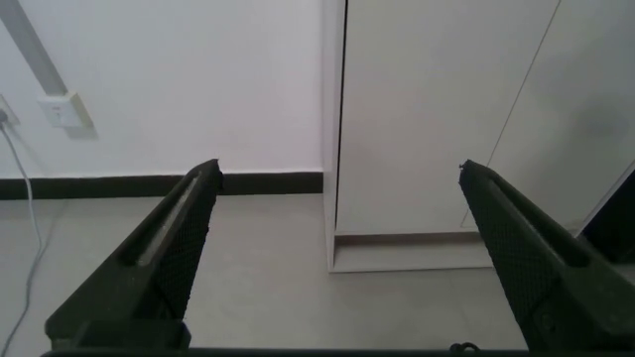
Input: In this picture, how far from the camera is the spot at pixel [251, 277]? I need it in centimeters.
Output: 63.7 centimeters
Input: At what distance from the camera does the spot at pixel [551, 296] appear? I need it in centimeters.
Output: 8.0 centimeters
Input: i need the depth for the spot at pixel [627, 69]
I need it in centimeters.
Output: 39.2 centimeters
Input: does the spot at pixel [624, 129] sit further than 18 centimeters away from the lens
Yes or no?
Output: Yes
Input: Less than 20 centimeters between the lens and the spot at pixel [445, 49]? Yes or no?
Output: No
